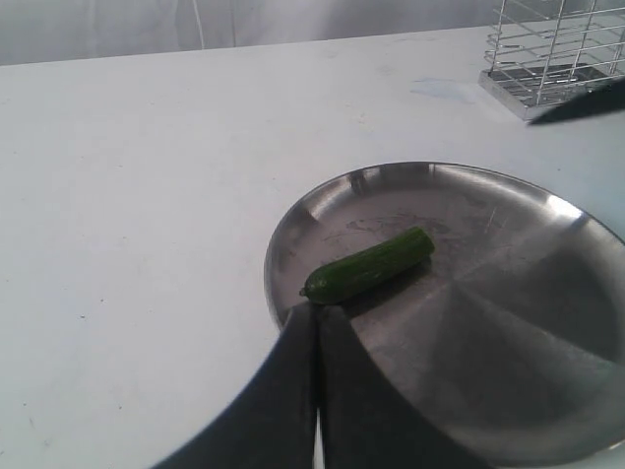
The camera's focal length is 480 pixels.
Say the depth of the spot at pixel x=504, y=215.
~0.362m
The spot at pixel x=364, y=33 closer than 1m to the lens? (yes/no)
yes
